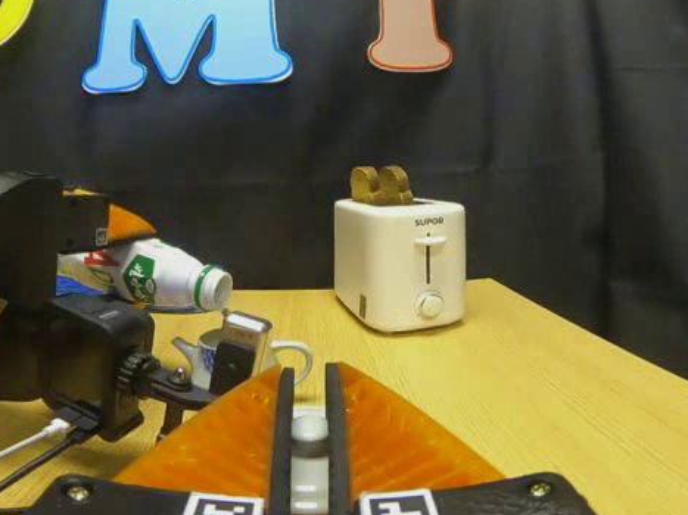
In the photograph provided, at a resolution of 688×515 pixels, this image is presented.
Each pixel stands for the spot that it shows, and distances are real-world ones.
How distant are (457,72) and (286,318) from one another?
517mm

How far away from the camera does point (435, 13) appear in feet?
2.231

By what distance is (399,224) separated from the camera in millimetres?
495

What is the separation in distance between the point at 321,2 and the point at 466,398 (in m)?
0.679

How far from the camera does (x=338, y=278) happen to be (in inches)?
26.28

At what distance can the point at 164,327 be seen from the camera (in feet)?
1.785

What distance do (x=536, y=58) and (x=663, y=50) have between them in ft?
0.753

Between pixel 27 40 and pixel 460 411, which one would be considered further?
pixel 27 40

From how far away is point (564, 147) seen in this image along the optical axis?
653 mm

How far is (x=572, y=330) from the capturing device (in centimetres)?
48.0

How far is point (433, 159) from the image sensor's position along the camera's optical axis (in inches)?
28.91

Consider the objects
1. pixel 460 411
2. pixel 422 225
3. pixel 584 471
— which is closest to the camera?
pixel 584 471

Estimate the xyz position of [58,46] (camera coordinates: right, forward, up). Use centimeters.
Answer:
(-48.6, 60.9, 38.8)

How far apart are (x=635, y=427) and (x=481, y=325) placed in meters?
0.279

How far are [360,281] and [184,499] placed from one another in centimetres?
48.3

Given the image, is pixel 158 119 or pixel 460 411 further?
pixel 158 119

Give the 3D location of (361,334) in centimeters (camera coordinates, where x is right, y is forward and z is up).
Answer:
(2.1, 53.6, -10.2)

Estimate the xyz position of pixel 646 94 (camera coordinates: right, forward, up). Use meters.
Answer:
(0.438, 0.528, 0.231)

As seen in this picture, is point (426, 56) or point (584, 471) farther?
point (426, 56)

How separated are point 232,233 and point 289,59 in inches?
12.86

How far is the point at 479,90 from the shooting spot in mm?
712

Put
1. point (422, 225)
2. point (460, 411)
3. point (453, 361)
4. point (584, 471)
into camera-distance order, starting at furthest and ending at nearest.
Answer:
point (422, 225), point (453, 361), point (460, 411), point (584, 471)

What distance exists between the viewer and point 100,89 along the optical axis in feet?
2.086
